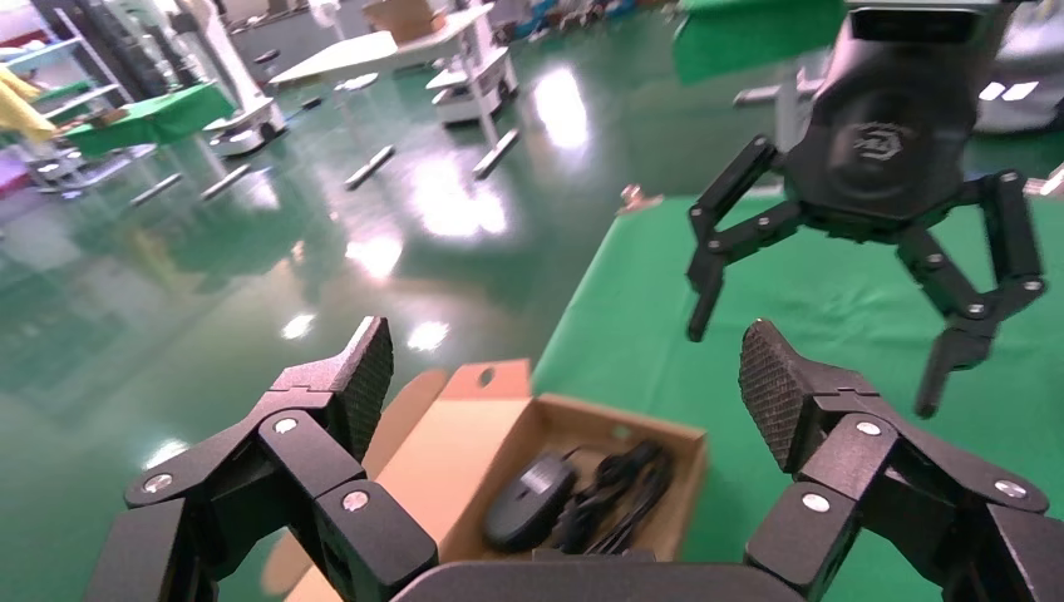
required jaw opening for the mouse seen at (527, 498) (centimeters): 5.5
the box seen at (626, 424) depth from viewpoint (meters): 0.514
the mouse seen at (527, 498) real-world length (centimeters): 10.1
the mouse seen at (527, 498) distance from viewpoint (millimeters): 501
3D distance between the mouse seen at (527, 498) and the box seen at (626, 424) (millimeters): 115
